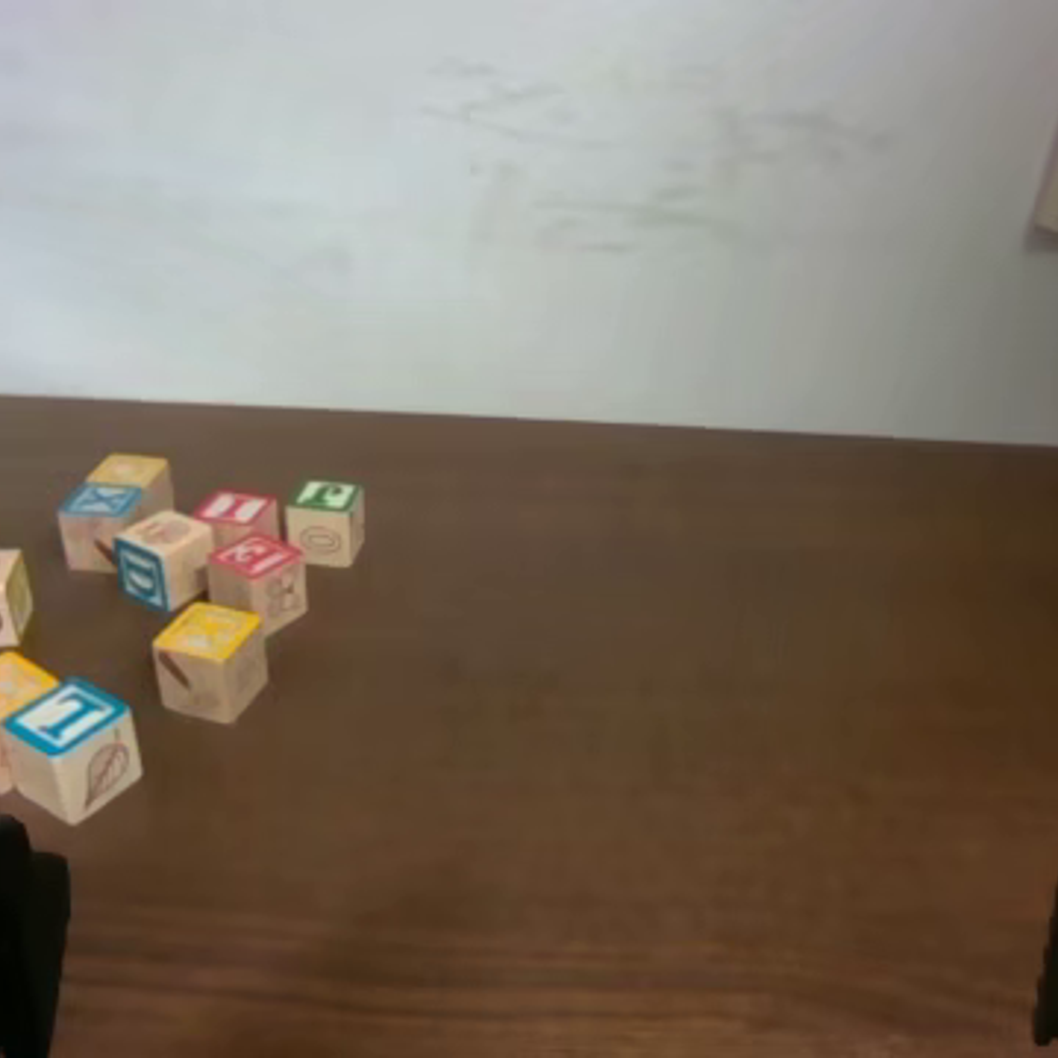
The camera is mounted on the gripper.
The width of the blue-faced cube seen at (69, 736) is 2 inches.
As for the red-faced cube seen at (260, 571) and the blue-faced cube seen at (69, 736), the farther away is the red-faced cube.
